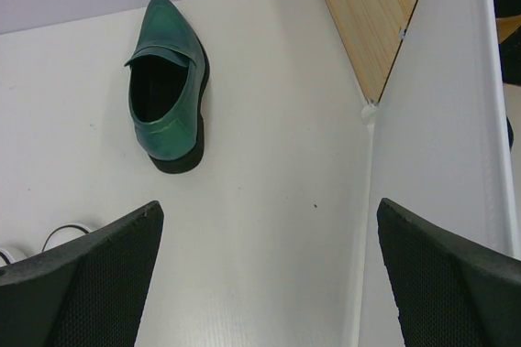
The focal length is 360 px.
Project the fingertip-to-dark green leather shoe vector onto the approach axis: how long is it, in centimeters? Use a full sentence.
The forward distance from the fingertips along the gripper's pointing direction to the dark green leather shoe is 33.2 centimetres.
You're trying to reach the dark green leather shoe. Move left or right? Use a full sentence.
To reach the dark green leather shoe, the hand has to go left.
